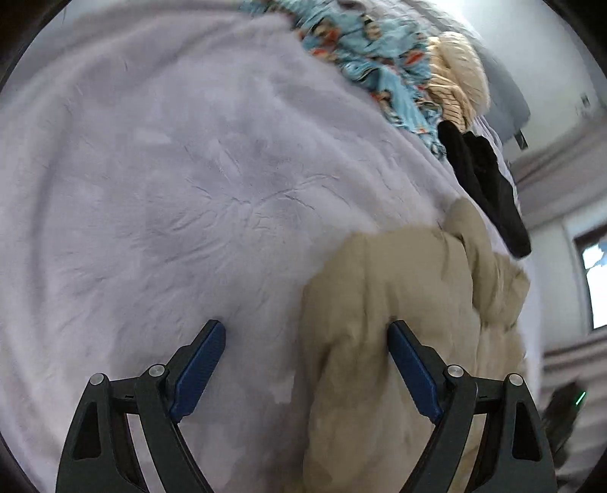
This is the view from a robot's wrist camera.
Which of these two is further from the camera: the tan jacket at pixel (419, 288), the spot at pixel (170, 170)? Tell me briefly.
The tan jacket, I'd say.
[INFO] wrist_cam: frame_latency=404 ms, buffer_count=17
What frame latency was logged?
The logged frame latency was 404 ms.
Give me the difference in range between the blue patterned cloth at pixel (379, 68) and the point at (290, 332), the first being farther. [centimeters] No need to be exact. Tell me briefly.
About 9 cm.
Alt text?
A black two-fingered gripper reaches toward tan fabric on a bed with a pale lavender cover.
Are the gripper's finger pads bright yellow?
No, the gripper's finger pads are dark blue.
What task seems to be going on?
Picking up or tidying clothes
